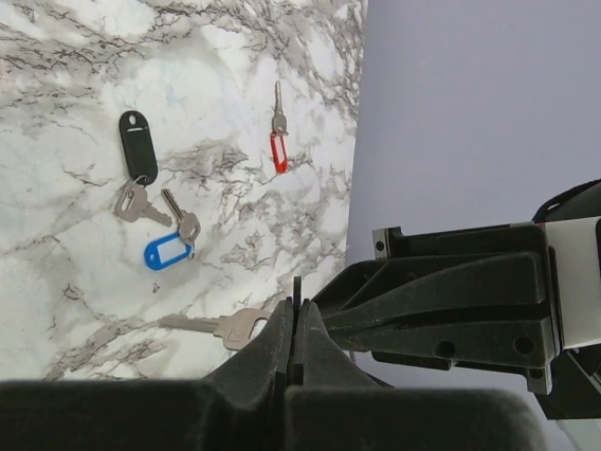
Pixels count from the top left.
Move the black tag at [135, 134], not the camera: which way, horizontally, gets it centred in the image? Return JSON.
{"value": "right"}
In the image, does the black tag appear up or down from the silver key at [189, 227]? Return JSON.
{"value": "up"}
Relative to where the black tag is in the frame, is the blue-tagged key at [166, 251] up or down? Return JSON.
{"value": "down"}
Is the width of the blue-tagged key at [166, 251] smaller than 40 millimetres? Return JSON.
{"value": true}
